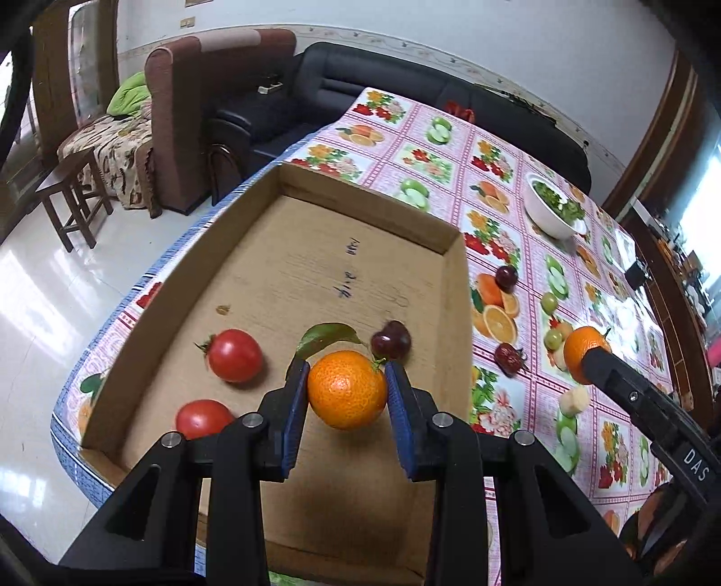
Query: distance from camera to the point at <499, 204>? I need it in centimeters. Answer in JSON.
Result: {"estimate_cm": 39.6}
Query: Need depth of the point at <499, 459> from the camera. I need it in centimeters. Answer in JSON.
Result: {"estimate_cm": 6.3}
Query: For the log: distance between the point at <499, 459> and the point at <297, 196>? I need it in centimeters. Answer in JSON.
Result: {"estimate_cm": 28.5}
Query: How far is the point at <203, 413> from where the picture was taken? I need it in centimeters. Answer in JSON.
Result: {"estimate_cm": 12.3}
